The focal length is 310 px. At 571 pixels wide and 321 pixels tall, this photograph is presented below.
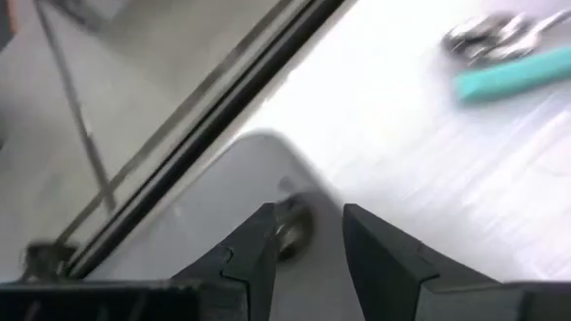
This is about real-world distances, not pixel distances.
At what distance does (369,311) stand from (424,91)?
0.623 feet

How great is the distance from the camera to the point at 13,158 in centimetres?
227.5

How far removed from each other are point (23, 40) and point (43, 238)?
7.293ft

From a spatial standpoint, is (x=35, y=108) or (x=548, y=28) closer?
(x=548, y=28)

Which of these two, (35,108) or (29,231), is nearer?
(29,231)

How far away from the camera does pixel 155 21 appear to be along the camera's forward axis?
204.5 cm

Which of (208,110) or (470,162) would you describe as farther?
(208,110)

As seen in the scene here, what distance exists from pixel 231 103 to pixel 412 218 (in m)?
0.182

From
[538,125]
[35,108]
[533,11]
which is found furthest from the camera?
[35,108]

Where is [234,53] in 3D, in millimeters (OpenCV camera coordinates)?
(-261, -550, 1601)

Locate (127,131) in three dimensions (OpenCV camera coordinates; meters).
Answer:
(-0.908, -0.167, 1.779)

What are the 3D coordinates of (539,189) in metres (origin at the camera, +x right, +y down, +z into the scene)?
(0.146, 0.017, 0.180)

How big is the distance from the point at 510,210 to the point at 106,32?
275.5 cm

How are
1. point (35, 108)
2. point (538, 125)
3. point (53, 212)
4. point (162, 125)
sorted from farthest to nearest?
point (35, 108) → point (53, 212) → point (162, 125) → point (538, 125)

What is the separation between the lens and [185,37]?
1.841 m

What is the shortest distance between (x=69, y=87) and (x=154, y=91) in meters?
0.955

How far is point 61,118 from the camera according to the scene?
2.165 m

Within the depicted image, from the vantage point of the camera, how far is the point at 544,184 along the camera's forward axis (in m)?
0.180

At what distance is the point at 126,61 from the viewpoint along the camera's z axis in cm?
204.0

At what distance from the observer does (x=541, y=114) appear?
19.2 centimetres

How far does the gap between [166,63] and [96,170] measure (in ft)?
2.441

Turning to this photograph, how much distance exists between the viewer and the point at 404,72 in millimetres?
240

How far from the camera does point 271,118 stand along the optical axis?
0.920 ft
